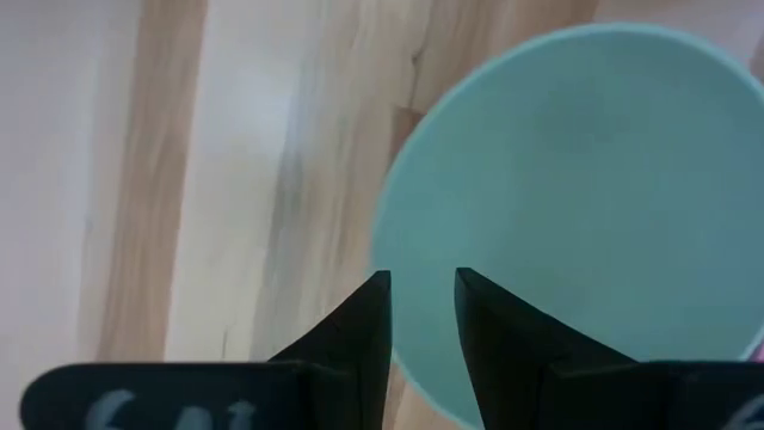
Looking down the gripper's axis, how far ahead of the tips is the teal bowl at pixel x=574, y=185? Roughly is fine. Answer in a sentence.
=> The approach depth from the fingertips to the teal bowl at pixel x=574, y=185 is about 8 cm.
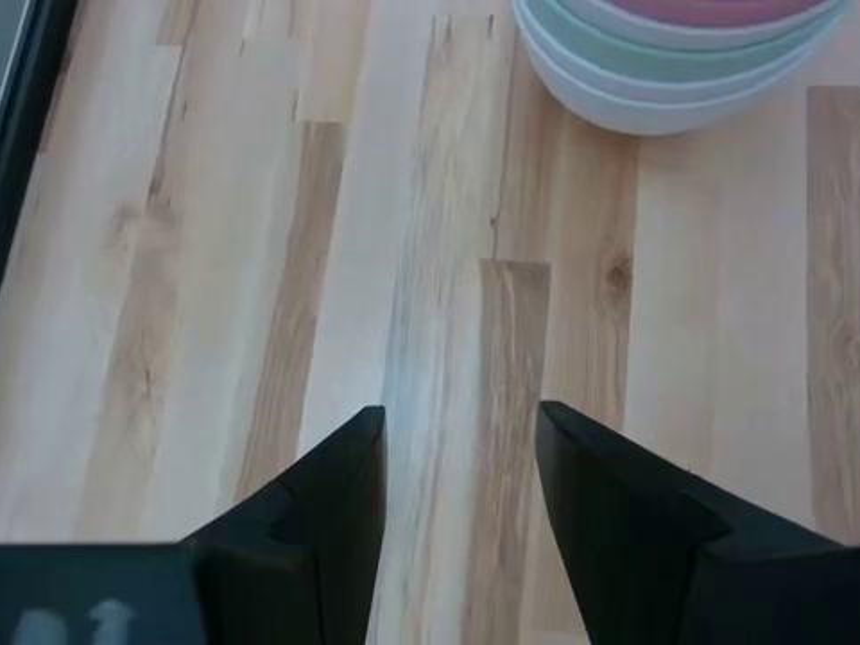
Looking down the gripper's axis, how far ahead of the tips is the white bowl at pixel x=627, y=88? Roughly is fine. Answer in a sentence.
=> The approach depth from the fingertips to the white bowl at pixel x=627, y=88 is about 18 cm.
